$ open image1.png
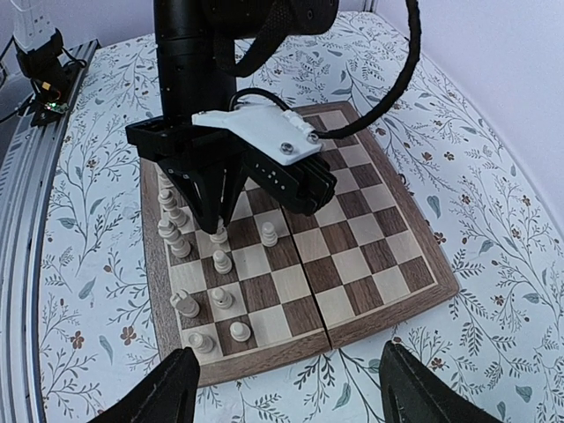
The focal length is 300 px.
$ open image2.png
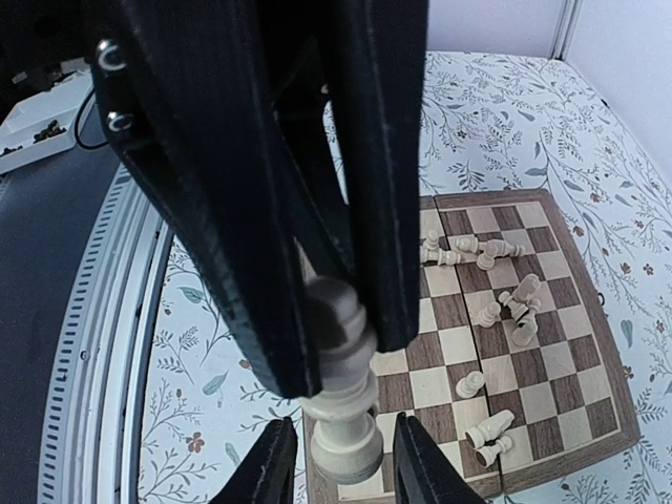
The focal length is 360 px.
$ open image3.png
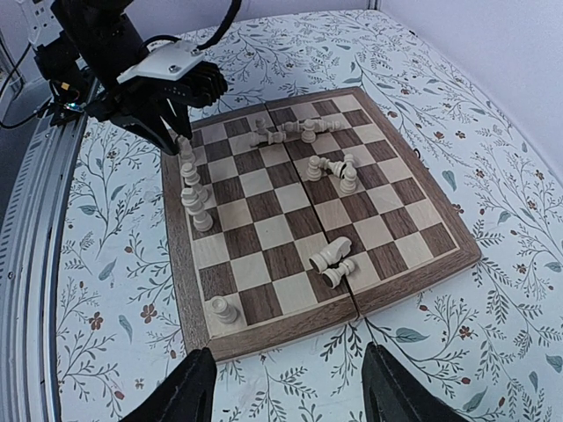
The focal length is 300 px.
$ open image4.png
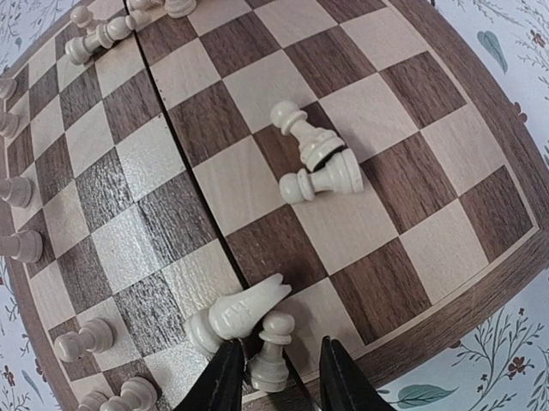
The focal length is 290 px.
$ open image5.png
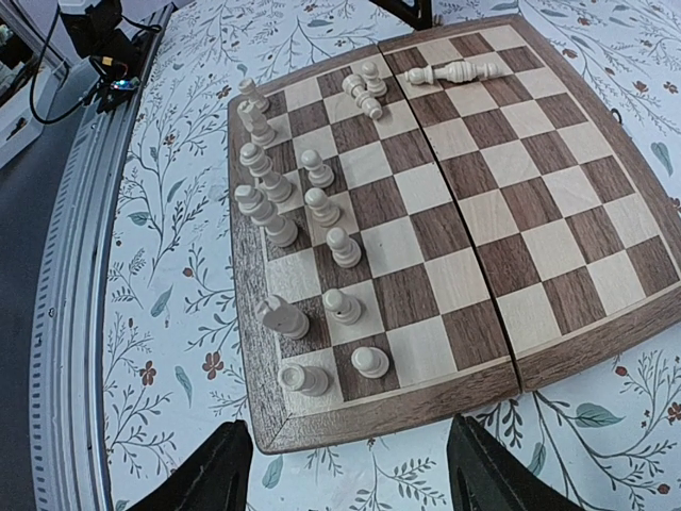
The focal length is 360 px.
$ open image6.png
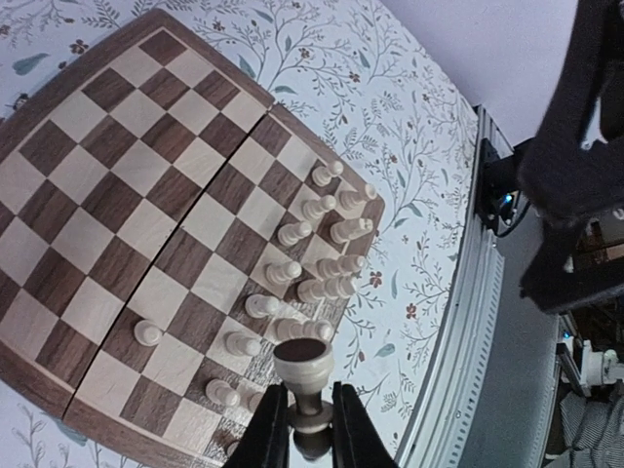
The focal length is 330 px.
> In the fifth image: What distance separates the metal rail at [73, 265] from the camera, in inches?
12.3
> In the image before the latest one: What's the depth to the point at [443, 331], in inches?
7.0
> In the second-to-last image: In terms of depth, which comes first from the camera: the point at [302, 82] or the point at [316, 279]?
point at [316, 279]
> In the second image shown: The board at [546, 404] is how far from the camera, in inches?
9.3
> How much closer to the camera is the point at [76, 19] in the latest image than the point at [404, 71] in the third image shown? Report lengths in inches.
10.6
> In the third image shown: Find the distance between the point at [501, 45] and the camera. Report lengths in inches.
15.0
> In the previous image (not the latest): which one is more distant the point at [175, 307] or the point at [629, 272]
point at [175, 307]
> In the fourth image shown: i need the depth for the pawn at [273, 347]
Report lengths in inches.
3.7
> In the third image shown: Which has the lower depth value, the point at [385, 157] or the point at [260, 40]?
point at [385, 157]
